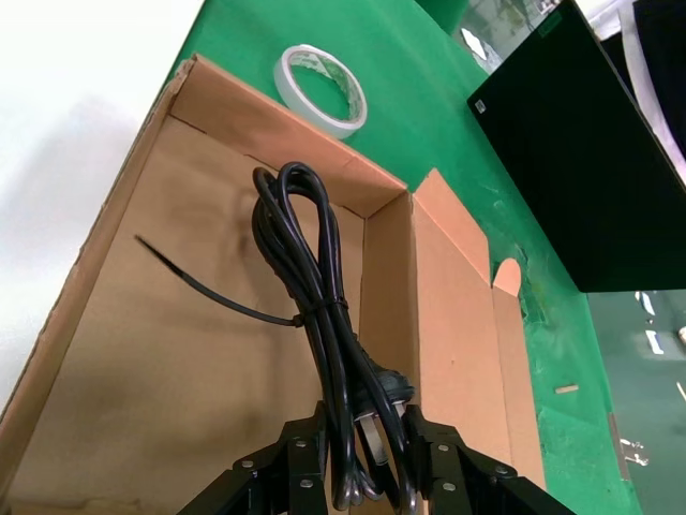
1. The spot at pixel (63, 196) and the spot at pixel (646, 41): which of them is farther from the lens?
The spot at pixel (646, 41) is farther.
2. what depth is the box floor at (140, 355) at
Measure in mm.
The depth is 209 mm.
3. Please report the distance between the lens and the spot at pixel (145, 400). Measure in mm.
Somewhere near 203 mm.
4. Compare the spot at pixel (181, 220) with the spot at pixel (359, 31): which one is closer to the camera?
The spot at pixel (181, 220), it seems.
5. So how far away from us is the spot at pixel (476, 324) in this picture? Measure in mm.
That's 369 mm.
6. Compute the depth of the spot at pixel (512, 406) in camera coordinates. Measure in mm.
386 mm or so.
